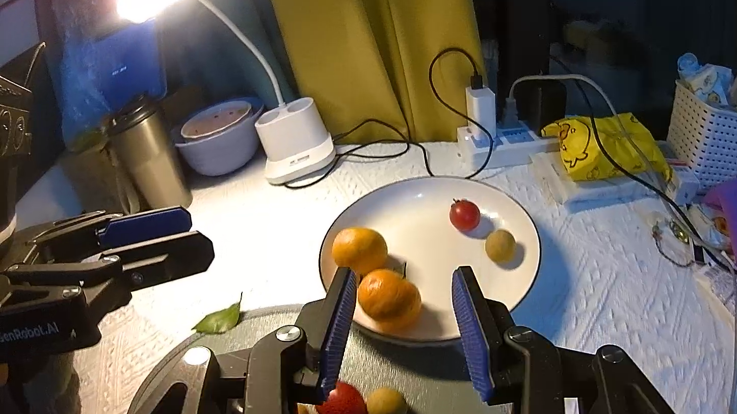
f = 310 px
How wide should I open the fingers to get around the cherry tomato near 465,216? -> 2.8 cm
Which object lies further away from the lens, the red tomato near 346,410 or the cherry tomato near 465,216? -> the cherry tomato
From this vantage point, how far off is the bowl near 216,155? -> 38.2 cm
